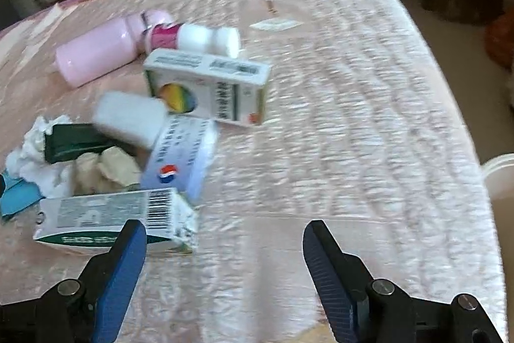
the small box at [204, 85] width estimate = 5.3 cm
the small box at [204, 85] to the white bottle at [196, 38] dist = 11.0 cm
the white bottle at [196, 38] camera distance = 31.5 cm
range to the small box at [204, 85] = 23.2 cm
